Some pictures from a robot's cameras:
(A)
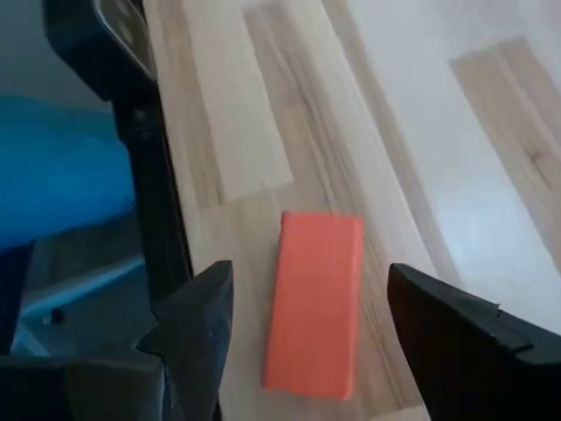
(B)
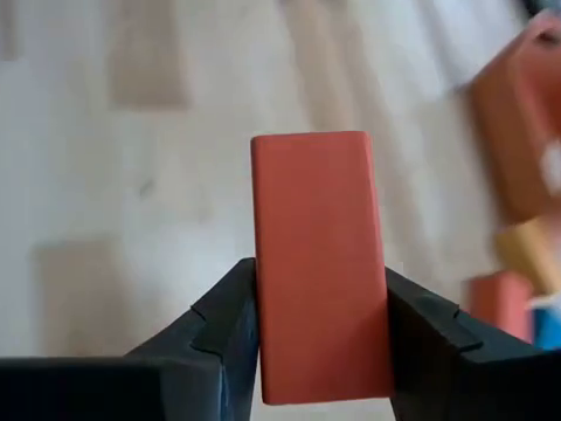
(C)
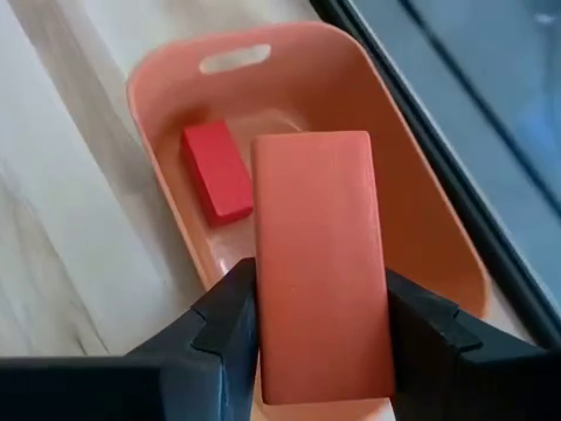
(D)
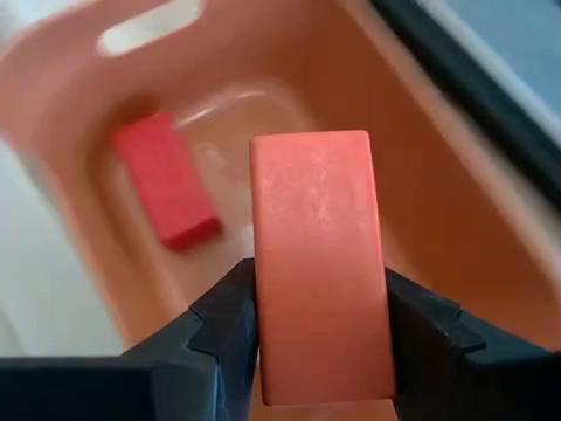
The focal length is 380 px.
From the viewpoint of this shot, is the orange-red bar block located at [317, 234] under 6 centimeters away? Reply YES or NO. NO
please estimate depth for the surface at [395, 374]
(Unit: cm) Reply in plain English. The distance between the lens and the surface at [395, 374] is 7.9 centimeters.
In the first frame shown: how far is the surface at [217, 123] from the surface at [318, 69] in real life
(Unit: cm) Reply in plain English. Measured point to point, the surface at [318, 69] and the surface at [217, 123] are 5.8 centimeters apart.
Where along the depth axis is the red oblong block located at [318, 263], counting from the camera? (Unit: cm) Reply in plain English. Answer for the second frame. The distance between the lens and the red oblong block located at [318, 263] is 8.4 centimeters.
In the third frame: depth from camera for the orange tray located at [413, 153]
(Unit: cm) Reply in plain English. In camera coordinates, the orange tray located at [413, 153] has a depth of 24.0 centimeters.
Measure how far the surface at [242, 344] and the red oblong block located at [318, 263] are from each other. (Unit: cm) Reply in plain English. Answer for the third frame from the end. distance from the surface at [242, 344] to the red oblong block located at [318, 263] is roughly 2.4 centimeters
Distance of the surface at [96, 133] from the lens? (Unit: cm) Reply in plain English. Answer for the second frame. In camera coordinates, the surface at [96, 133] has a depth of 20.6 centimeters.
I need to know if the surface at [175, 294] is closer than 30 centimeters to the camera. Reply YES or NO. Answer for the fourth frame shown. YES
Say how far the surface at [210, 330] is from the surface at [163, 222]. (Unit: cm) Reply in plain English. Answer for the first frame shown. The straight-line distance between the surface at [210, 330] and the surface at [163, 222] is 10.4 centimeters.
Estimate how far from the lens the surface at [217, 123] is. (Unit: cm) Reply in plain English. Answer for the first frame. Along the camera's viewing axis, the surface at [217, 123] is 19.0 centimeters out.
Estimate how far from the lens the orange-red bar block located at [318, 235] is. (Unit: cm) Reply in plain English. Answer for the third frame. The range from the camera to the orange-red bar block located at [318, 235] is 8.5 centimeters.
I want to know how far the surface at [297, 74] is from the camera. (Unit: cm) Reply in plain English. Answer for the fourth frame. The camera is separated from the surface at [297, 74] by 21.1 centimeters.
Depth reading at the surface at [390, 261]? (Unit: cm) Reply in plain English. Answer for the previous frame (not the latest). From where the picture was taken, the surface at [390, 261] is about 27.4 centimeters away.
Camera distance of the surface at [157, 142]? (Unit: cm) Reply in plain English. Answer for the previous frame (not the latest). Relative to the camera, the surface at [157, 142] sits at a depth of 23.9 centimeters.
